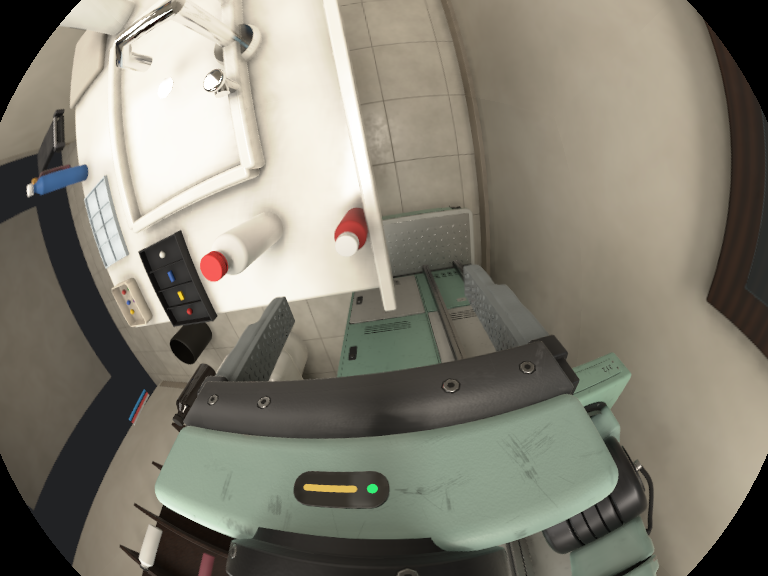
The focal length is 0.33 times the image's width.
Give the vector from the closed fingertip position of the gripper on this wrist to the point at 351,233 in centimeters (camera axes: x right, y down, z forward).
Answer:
(-2.2, -5.2, 6.2)

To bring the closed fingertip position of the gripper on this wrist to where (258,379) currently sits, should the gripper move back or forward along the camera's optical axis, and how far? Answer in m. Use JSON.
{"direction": "back", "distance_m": 0.049}

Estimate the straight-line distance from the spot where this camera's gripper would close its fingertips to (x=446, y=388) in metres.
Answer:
0.101

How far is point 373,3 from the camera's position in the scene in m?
0.635

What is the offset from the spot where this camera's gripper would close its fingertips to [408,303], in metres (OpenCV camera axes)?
(0.093, 0.051, 0.739)

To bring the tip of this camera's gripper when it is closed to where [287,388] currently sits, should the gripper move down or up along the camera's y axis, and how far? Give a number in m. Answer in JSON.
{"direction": "down", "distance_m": 0.024}

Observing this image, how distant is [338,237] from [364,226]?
37mm

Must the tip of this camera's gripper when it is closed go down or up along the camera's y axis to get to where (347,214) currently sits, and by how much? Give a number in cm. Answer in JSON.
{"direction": "up", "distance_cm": 8.5}

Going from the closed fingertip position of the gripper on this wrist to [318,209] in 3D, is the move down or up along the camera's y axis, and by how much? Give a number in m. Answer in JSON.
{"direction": "up", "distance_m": 0.103}

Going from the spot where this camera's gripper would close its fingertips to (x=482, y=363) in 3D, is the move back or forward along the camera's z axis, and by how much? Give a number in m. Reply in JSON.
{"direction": "back", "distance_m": 0.092}

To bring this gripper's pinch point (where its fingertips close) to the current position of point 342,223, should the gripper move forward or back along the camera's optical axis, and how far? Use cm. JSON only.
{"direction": "forward", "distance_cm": 7.7}

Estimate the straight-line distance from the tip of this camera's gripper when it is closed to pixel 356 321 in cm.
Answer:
70.9

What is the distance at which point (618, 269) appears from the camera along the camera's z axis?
36.9cm

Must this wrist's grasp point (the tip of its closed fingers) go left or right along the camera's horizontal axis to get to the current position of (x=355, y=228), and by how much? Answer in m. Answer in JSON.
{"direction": "left", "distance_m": 0.020}

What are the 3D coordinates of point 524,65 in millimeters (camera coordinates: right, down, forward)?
(404, -640, 440)

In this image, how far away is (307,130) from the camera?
0.252m

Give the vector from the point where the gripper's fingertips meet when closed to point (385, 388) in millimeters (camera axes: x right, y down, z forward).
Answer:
(6, 21, -93)

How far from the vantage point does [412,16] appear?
677 millimetres

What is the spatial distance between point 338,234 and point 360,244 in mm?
23

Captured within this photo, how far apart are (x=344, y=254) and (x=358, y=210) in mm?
90
